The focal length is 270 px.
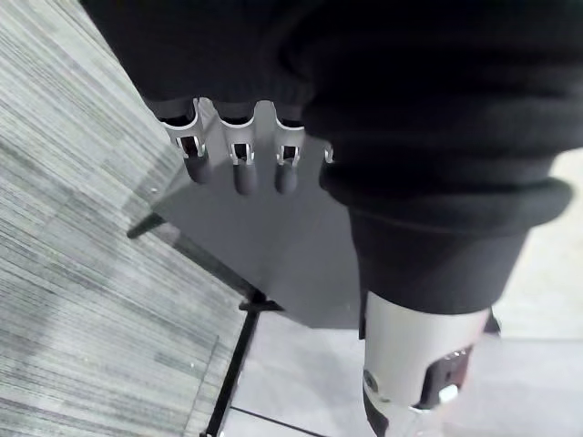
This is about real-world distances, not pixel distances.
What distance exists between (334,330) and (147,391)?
48.5cm

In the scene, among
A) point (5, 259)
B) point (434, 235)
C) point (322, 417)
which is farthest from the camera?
point (322, 417)

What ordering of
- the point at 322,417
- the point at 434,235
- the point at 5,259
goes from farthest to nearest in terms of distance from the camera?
1. the point at 322,417
2. the point at 5,259
3. the point at 434,235

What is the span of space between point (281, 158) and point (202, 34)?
10.2 cm

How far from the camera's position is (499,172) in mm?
52

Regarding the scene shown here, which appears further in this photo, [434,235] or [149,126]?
[149,126]

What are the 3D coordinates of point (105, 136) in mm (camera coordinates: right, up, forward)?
(-451, 214, 643)

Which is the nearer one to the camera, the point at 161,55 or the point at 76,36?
the point at 161,55

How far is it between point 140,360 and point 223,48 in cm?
78.0

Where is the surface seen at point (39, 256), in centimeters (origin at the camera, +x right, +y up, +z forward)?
(-50.1, -5.5, 53.1)

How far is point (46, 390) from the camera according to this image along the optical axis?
52.5 cm

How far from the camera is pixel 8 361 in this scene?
48.2cm

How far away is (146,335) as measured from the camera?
672mm

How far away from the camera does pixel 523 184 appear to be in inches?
2.11

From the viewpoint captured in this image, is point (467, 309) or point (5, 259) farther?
point (5, 259)

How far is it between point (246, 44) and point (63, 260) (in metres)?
0.697

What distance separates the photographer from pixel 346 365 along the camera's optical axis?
68.1cm

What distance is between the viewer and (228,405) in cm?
77.4

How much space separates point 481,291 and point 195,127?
13.1 centimetres

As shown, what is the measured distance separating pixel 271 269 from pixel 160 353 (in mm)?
382

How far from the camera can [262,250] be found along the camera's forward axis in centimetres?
54.0

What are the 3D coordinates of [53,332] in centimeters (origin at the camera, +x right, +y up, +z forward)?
(-48.3, -20.7, 54.0)

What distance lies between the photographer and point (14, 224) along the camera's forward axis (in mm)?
508
